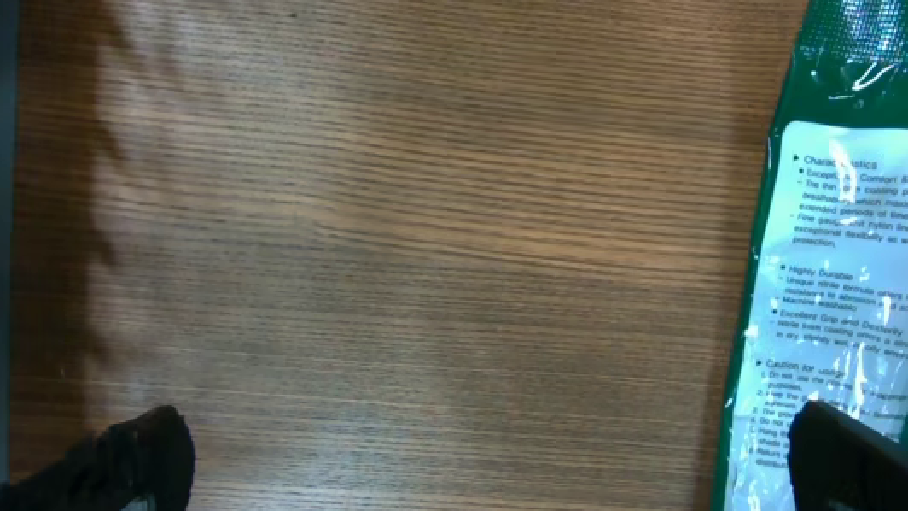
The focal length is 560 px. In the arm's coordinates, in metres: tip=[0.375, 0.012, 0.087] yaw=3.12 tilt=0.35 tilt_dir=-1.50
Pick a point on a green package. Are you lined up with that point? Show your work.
Green package: pixel (890, 327)
Spot straight below the gripper: (509, 307)
Offset right in the picture ~ 0.124 m
Offset up in the picture ~ -0.001 m
Picture right, in the arm's axes = (cos(yaw), sin(yaw)) = (cos(3.12), sin(3.12)) = (-1.000, 0.022)
Picture up, in the arm's axes = (-sin(yaw), cos(yaw)) = (-0.022, -1.000)
Move = offset right * picture right + offset up * picture up = 0.124 * (-1.000, 0.022) + (-0.001) * (-0.022, -1.000) = (-0.124, 0.004) m
New position = tip + move = (0.375, 0.012) + (-0.124, 0.004) = (0.251, 0.016) m
Distance to move = sqrt((-0.124)**2 + 0.004**2) = 0.124 m
Lined up (within 0.02 m)? 0.124 >= 0.02, so no
